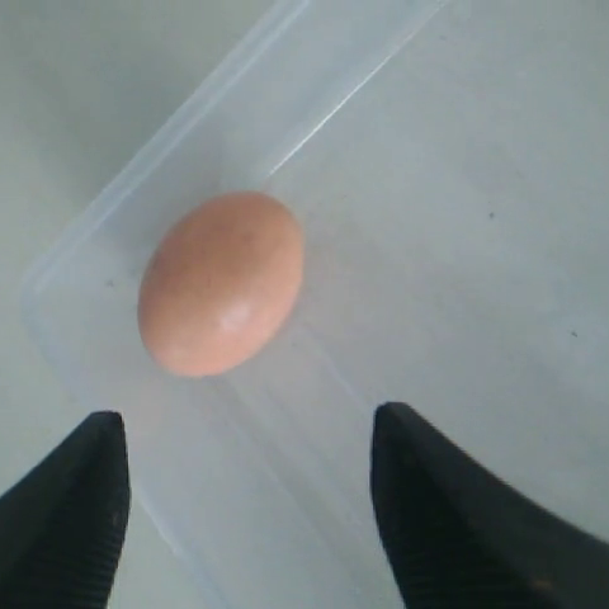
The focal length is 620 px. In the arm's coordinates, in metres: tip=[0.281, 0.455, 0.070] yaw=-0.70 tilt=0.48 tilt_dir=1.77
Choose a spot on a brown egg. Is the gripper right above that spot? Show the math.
Brown egg: at (221, 282)
Going straight down, the gripper lands at: (339, 370)
Gap right in the picture ≈ -0.024 m
Gap up in the picture ≈ 0.030 m
Picture right, in the arm's axes = (cos(yaw), sin(yaw)) = (cos(-0.70), sin(-0.70)) = (0.765, -0.644)
Picture up, in the arm's axes = (-sin(yaw), cos(yaw)) = (0.644, 0.765)
Move = gap right × picture right + gap up × picture up = -0.024 × (0.765, -0.644) + 0.030 × (0.644, 0.765) = (0.001, 0.038) m
Goal = tip + move = (0.281, 0.455) + (0.001, 0.038) = (0.282, 0.493) m
Distance to move = √(0.001² + 0.038²) = 0.038 m
Lined up (within 0.02 m)? 0.038 ≥ 0.02, so no
